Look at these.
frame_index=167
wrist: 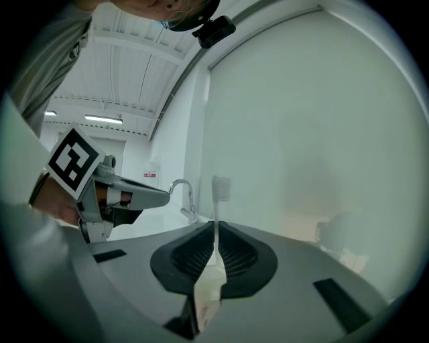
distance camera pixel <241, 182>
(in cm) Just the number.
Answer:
56.7
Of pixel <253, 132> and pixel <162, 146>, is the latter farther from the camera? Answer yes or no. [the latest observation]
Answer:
Yes.
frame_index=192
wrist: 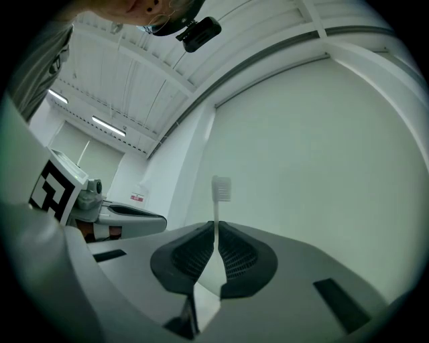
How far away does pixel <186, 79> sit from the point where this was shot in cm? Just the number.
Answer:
129.6
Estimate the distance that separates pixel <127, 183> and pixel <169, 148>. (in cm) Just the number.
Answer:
330.9
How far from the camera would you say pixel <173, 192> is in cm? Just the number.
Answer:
76.2
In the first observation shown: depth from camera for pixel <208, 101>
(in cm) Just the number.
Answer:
96.5
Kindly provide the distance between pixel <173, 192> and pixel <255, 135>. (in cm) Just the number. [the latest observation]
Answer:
74.4
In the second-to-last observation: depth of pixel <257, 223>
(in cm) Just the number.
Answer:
45.7
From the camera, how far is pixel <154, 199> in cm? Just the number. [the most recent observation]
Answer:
110.8
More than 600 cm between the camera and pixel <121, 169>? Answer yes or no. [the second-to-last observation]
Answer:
No.
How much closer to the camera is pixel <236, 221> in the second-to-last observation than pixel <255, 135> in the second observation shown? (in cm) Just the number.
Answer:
9.8
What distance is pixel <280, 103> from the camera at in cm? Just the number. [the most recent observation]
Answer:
59.7
